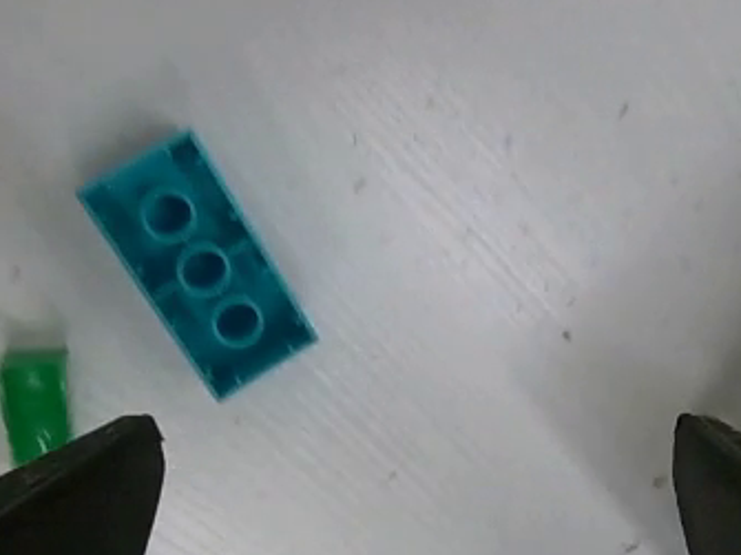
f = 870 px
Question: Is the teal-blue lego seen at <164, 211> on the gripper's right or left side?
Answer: left

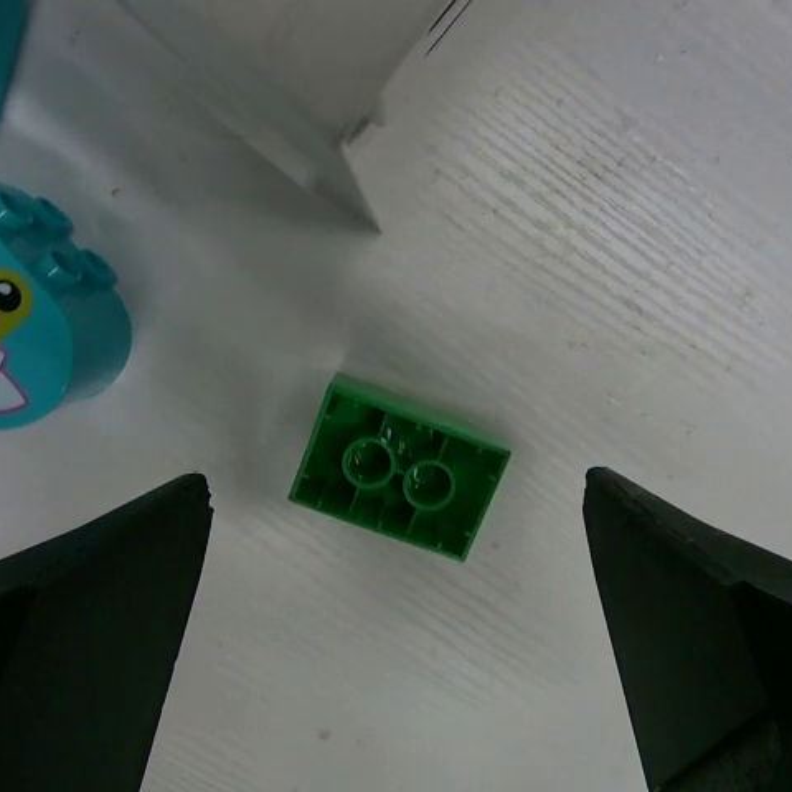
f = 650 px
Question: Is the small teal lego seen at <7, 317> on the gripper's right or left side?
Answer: left

